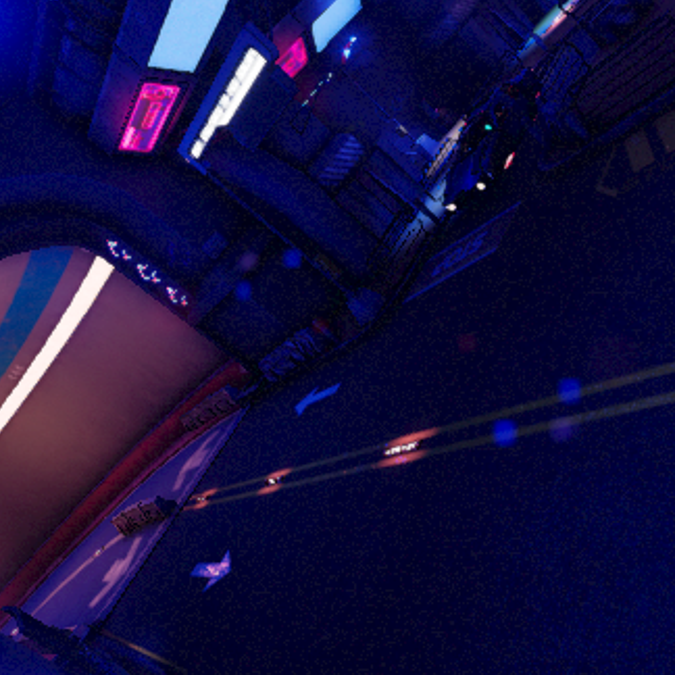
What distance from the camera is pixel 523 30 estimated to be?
3224cm

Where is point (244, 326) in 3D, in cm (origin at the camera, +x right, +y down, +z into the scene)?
(-343, -46, 2569)

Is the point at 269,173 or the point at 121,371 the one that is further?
the point at 121,371

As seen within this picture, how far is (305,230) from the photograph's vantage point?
2364 cm

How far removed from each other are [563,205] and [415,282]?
6185mm

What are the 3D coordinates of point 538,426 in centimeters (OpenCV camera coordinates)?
(285, 124, 920)

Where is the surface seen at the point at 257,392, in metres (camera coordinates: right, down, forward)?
(-3.05, 2.15, 26.52)

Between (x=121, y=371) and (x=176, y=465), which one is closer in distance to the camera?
(x=176, y=465)

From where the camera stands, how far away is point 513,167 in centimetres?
1919

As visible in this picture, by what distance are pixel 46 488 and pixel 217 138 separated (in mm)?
30207

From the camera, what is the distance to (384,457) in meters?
12.9

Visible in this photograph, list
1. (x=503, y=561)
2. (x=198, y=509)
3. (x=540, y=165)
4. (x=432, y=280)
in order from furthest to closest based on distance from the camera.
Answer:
(x=198, y=509), (x=432, y=280), (x=540, y=165), (x=503, y=561)

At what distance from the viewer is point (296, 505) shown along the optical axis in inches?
595

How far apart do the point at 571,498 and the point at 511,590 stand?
49.5 inches

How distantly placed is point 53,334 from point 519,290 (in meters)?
29.4

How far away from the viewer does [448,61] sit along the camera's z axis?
1252 inches

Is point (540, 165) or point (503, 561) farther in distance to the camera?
point (540, 165)

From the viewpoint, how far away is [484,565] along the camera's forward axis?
8.16m

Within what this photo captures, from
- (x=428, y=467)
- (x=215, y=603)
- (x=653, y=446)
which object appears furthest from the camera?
(x=215, y=603)

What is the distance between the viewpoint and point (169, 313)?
99.1 feet

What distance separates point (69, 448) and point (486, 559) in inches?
1482

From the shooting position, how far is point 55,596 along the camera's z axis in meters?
35.3

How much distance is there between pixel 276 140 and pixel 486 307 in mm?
13598
